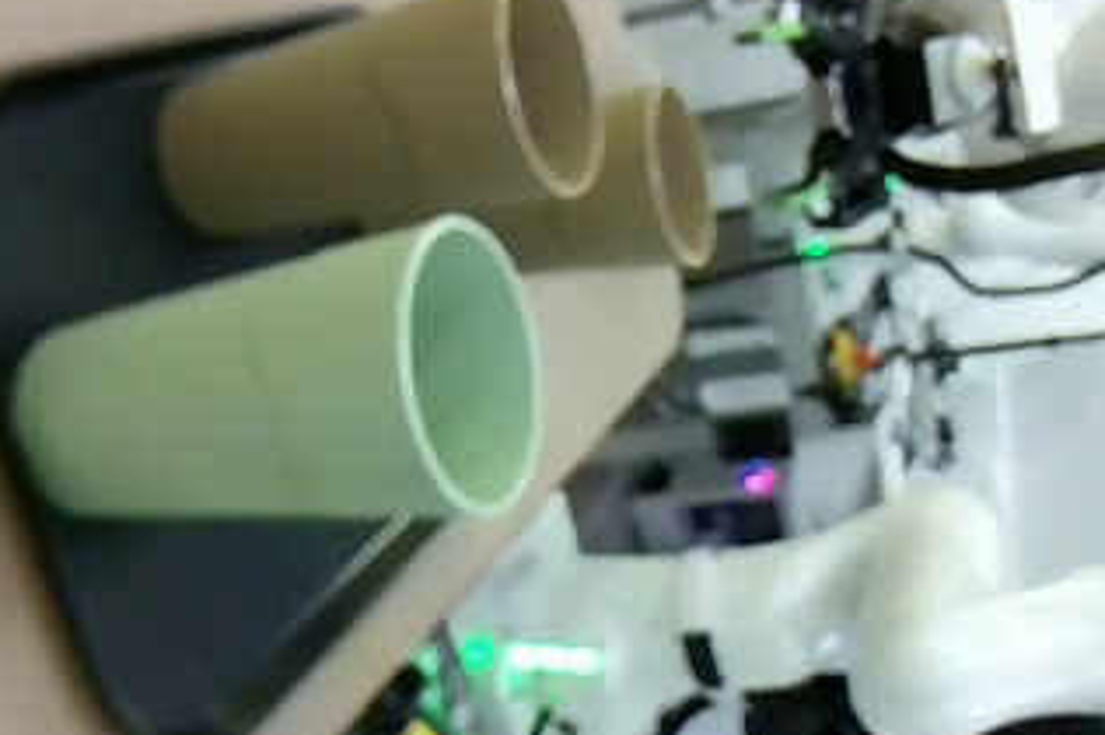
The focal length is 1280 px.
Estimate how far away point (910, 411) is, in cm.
268.9
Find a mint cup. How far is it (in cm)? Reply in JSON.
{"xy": [351, 379], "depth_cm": 33.1}
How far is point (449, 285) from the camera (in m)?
0.389
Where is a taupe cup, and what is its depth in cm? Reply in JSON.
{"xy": [445, 99], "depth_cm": 41.4}
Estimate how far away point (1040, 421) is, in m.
2.436
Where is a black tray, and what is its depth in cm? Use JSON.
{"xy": [194, 614], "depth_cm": 47.5}
